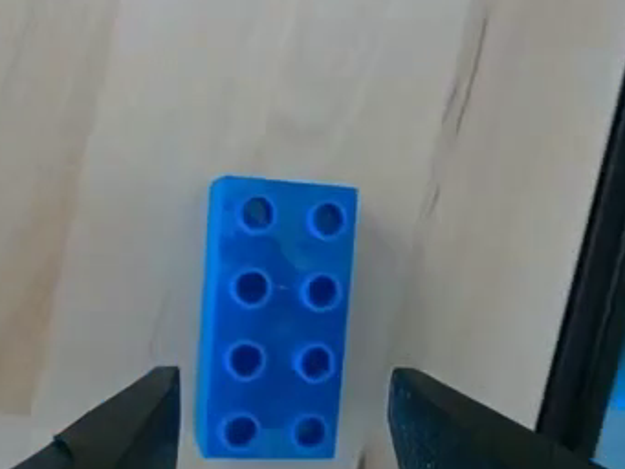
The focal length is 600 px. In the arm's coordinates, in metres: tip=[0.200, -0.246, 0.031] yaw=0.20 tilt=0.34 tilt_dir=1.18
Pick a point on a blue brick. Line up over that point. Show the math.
Blue brick: at (279, 317)
Going straight down, the gripper lands at: (265, 373)
Gap right in the image ≈ 0.004 m
Gap up in the image ≈ 0.013 m
Image right, in the arm's axes = (cos(yaw), sin(yaw)) = (cos(0.20), sin(0.20)) = (0.980, 0.199)
Image up, in the arm's axes = (-sin(yaw), cos(yaw)) = (-0.199, 0.980)
Move = gap right · image right + gap up · image up = 0.004 · (0.980, 0.199) + 0.013 · (-0.199, 0.980) = (0.001, 0.014) m
Goal = tip + move = (0.200, -0.246) + (0.001, 0.014) = (0.201, -0.232) m
Length of the move = √(0.001² + 0.014²) = 0.014 m
Lined up to begin with (within 0.02 m)? 0.014 < 0.02, so yes
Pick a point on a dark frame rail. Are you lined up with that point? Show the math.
Dark frame rail: at (613, 235)
Going straight down, the gripper lands at: (265, 373)
Gap right in the image ≈ 0.110 m
Gap up in the image ≈ 0.032 m
Image right, in the arm's axes = (cos(yaw), sin(yaw)) = (cos(0.20), sin(0.20)) = (0.980, 0.199)
Image up, in the arm's axes = (-sin(yaw), cos(yaw)) = (-0.199, 0.980)
Move = gap right · image right + gap up · image up = 0.110 · (0.980, 0.199) + 0.032 · (-0.199, 0.980) = (0.101, 0.053) m
Goal = tip + move = (0.200, -0.246) + (0.101, 0.053) = (0.301, -0.193) m
Length of the move = √(0.101² + 0.053²) = 0.114 m
Lined up (within 0.02 m)? 0.114 ≥ 0.02, so no
